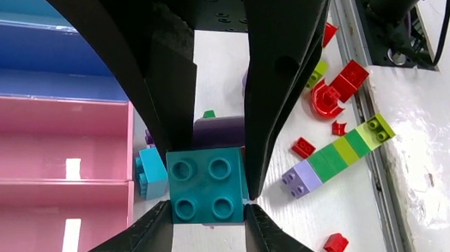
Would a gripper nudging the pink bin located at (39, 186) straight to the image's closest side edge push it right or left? left
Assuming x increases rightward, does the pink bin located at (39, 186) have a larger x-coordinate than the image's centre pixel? no
